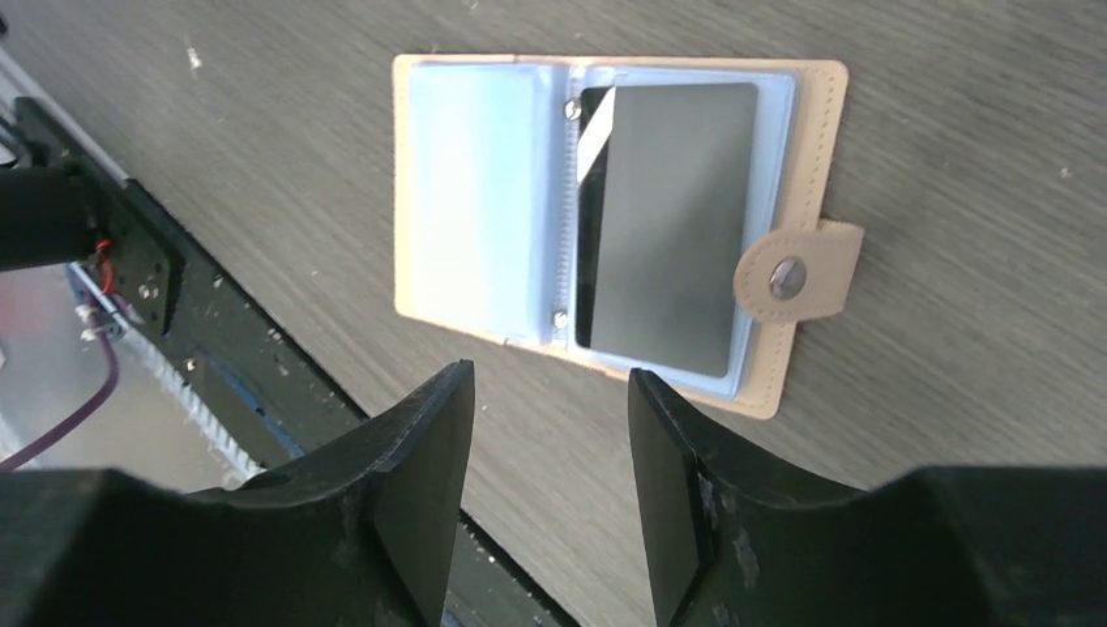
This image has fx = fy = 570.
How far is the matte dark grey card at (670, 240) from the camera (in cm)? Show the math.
Real size ≈ 8.5 cm
Edges: (659, 362), (686, 85)
Size in the image = √((686 - 659)² + (362 - 85)²) = 278 px
Distance from the camera = focal length · real size / size in the image = 570 · 8.5 / 278 = 17.4 cm
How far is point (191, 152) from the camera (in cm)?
31.3
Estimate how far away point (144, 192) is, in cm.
35.4
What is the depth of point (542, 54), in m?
0.188
